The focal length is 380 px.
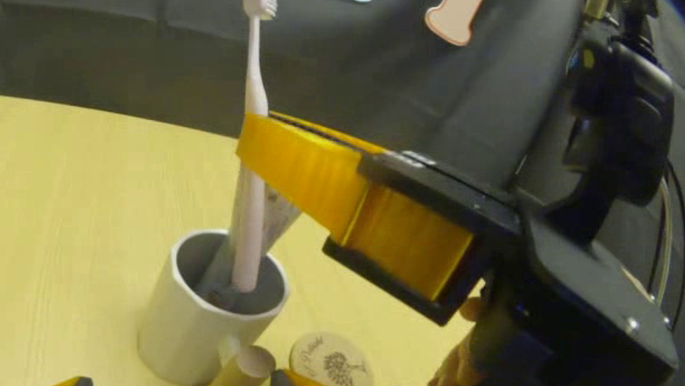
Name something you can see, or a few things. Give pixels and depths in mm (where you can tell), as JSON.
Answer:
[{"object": "toothbrush", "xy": [249, 221]}, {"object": "round coaster", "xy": [331, 361], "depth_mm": 358}, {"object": "white cup", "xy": [208, 318], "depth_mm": 200}]

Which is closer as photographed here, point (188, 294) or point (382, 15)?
point (188, 294)

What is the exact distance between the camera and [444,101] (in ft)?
2.944

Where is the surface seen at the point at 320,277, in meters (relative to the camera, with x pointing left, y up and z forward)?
(0.025, -0.120, 0.473)

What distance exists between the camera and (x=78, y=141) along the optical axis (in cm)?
43.7

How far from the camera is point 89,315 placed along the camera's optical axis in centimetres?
23.9

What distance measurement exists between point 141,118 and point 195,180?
24.7cm

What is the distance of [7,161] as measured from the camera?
32.0 cm

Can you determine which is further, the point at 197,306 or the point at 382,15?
the point at 382,15

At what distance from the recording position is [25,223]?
0.270 m

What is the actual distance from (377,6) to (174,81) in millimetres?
450

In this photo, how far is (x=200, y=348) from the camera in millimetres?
214

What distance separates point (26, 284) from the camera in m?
0.221

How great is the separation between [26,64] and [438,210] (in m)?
0.720

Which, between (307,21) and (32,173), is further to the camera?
(307,21)

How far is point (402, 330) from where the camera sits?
1.575ft

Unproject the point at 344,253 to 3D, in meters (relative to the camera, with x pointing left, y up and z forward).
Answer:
(-0.001, -0.023, 0.129)

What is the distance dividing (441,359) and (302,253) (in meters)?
0.265
